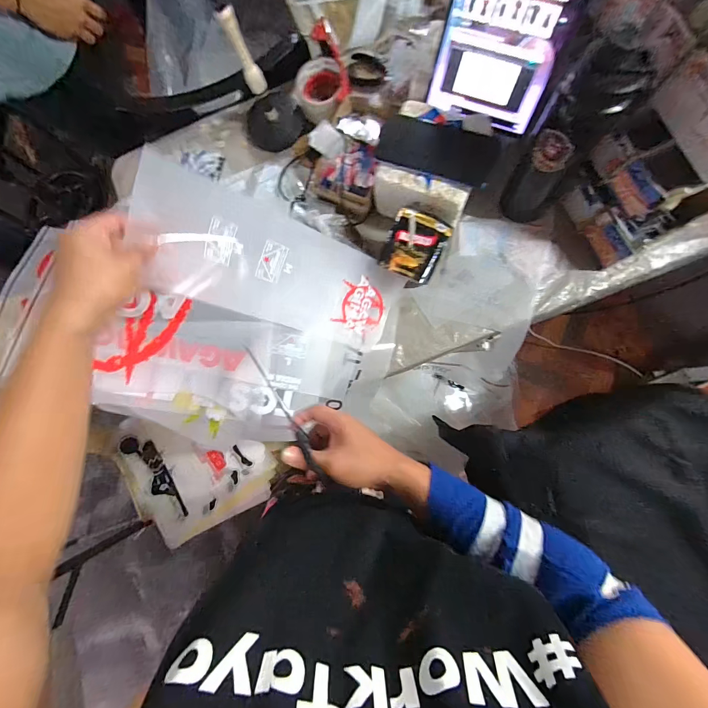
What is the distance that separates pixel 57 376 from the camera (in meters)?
0.298

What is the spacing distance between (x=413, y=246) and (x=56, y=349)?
433mm

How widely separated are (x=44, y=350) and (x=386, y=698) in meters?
0.346

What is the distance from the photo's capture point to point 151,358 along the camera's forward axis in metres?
0.518

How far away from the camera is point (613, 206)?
506 mm

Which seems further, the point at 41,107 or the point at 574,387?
the point at 41,107

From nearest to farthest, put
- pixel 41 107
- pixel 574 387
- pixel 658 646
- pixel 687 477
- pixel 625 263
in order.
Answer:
pixel 658 646 → pixel 687 477 → pixel 625 263 → pixel 574 387 → pixel 41 107

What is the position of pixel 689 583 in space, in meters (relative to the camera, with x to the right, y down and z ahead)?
(0.382, 0.261, 0.397)

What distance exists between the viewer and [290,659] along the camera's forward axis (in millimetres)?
194

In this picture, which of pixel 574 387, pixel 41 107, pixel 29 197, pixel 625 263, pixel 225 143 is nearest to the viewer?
pixel 625 263

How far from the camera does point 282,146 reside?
667 mm

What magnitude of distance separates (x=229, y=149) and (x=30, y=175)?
1491 mm

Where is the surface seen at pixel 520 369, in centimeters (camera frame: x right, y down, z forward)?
(60.3, 5.5, 126.5)

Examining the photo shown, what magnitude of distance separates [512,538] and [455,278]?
1.339 ft

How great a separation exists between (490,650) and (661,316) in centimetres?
148.9

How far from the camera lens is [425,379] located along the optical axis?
0.884 metres

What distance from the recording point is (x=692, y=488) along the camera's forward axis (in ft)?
1.332

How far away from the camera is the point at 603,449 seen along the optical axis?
437 mm

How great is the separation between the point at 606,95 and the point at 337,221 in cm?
37.9

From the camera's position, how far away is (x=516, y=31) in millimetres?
448

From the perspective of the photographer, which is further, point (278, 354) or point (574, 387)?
point (574, 387)

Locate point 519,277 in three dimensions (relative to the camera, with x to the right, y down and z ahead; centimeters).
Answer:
(27.7, -12.9, 58.4)

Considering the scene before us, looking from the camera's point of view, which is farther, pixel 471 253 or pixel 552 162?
pixel 471 253
